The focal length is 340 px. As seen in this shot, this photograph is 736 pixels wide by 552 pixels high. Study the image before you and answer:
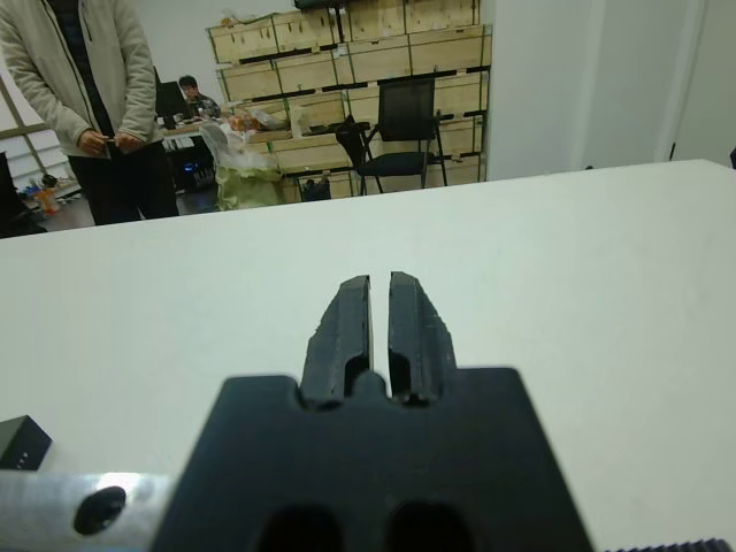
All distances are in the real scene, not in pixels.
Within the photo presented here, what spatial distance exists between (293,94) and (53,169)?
321.2 centimetres

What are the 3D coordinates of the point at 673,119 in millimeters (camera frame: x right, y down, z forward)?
(2111, -1269, 2399)

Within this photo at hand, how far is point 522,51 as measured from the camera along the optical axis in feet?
7.567

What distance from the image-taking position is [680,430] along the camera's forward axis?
172mm

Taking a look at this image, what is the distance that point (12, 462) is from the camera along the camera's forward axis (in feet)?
0.586

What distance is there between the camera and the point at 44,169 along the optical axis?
12.385 feet

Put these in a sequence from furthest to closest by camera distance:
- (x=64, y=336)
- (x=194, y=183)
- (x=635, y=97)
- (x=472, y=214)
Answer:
1. (x=194, y=183)
2. (x=635, y=97)
3. (x=472, y=214)
4. (x=64, y=336)

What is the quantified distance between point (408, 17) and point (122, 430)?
3.184 metres

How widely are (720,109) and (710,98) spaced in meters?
0.129

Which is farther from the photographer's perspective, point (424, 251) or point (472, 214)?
point (472, 214)

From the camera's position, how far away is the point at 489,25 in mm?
2361

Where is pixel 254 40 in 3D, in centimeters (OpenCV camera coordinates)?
(-101.5, -206.1, 274.0)

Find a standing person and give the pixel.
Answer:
(86,104)

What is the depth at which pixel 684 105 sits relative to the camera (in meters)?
2.331

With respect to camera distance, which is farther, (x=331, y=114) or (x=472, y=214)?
(x=331, y=114)

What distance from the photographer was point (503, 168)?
271.6 centimetres

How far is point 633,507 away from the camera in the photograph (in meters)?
0.146

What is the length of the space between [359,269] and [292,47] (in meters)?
3.133
